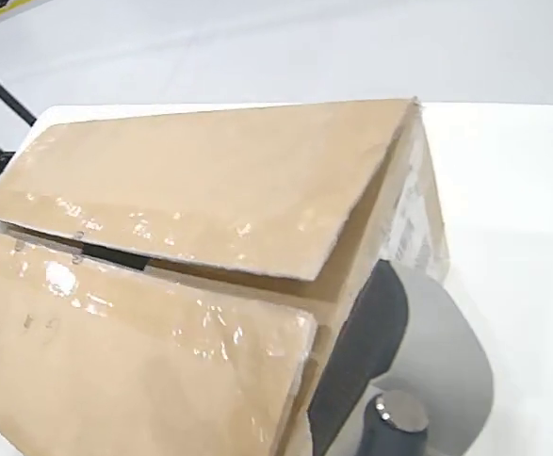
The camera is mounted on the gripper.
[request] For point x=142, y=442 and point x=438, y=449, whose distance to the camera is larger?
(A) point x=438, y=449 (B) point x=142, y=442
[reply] (B) point x=142, y=442
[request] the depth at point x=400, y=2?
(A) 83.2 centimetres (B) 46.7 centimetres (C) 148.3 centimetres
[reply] (C) 148.3 centimetres
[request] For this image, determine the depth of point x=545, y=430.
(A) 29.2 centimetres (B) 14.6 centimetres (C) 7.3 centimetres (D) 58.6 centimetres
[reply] (A) 29.2 centimetres
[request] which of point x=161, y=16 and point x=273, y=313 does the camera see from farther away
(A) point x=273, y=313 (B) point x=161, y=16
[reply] (B) point x=161, y=16
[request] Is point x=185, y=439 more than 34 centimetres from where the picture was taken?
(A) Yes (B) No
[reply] (B) No
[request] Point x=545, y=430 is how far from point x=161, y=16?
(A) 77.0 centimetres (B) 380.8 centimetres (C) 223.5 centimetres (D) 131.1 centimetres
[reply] (C) 223.5 centimetres
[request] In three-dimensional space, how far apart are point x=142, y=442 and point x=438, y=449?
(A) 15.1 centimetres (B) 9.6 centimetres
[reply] (A) 15.1 centimetres
